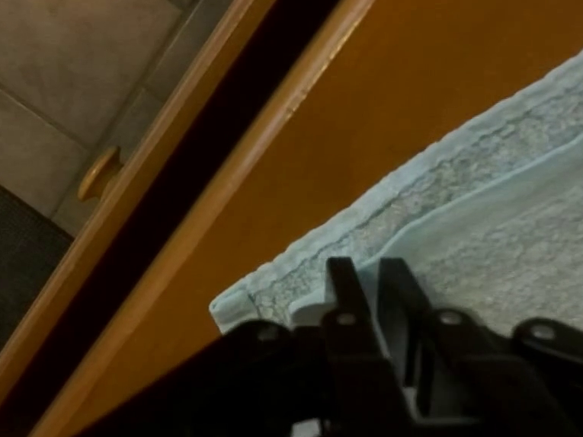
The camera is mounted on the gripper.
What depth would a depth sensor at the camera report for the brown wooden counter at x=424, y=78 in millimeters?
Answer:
180 mm
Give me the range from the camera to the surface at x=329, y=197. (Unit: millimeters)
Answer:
189 mm
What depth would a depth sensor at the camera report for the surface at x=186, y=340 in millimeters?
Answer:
201 mm
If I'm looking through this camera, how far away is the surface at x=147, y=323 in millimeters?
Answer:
199 mm
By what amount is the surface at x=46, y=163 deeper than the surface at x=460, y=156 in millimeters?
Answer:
895 mm
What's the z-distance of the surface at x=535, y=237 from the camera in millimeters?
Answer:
190 mm
